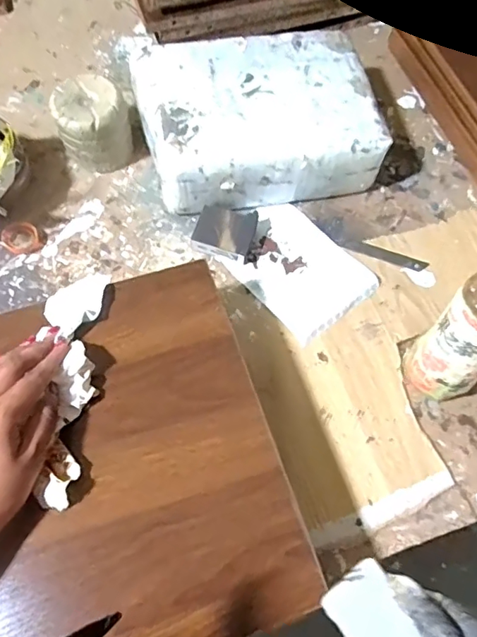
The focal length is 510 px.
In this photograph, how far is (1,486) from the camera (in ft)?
1.19

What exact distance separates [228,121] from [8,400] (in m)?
0.39

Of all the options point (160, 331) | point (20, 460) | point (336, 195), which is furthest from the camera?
point (336, 195)

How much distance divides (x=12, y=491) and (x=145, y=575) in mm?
117

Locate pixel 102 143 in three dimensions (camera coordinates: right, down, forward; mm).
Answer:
(-169, -218, 630)

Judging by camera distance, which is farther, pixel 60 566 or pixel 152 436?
pixel 152 436

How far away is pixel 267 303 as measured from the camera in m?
0.60

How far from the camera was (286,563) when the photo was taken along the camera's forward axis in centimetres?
38.7

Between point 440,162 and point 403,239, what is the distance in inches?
5.76

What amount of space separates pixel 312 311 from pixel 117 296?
225mm

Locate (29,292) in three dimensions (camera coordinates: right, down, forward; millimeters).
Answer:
(-246, -31, 598)

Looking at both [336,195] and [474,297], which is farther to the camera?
[336,195]

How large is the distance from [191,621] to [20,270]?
436mm

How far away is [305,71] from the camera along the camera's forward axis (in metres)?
0.62

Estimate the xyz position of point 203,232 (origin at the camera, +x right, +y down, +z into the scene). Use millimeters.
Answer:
(-42, -102, 606)

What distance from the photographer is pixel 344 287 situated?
602mm

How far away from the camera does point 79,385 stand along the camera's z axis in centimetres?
43.4

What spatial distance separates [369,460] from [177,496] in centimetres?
21.2

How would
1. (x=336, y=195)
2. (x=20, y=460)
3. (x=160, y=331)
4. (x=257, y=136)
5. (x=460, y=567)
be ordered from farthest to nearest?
(x=460, y=567) > (x=336, y=195) > (x=257, y=136) > (x=160, y=331) > (x=20, y=460)

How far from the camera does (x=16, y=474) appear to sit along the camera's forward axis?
37.1cm

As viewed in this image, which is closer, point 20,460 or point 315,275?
point 20,460

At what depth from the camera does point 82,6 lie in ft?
2.78

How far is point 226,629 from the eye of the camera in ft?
1.21
